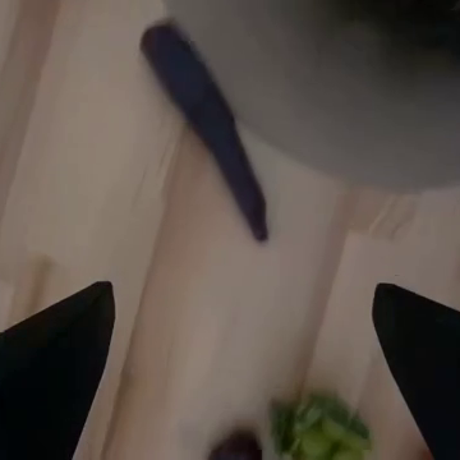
How far is the dark purple eggplant from me, looking through this camera? 280 millimeters
How far does the dark purple eggplant extend at its longest? 145 millimeters
How wide must the gripper open to fit around the dark purple eggplant? 26 millimeters
